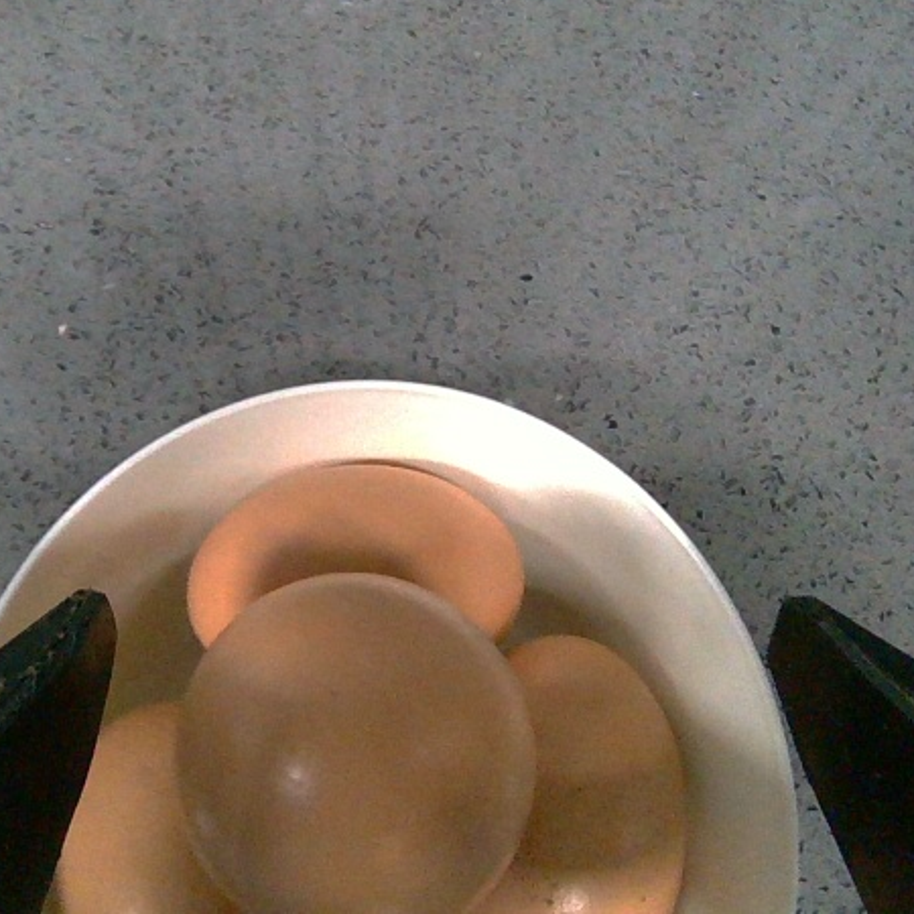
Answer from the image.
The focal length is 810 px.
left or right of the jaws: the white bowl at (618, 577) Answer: Right.
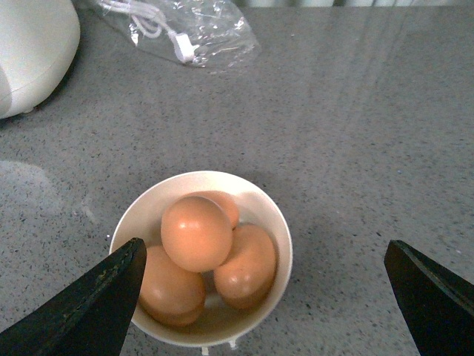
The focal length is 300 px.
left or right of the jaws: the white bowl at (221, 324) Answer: Left.
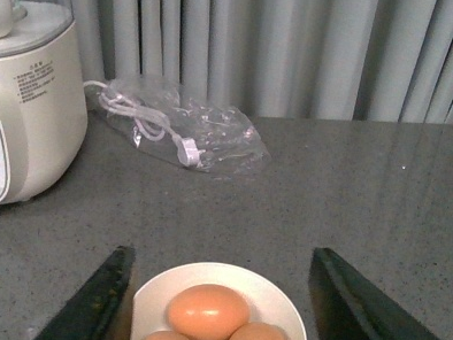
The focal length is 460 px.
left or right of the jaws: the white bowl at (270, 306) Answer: Right.
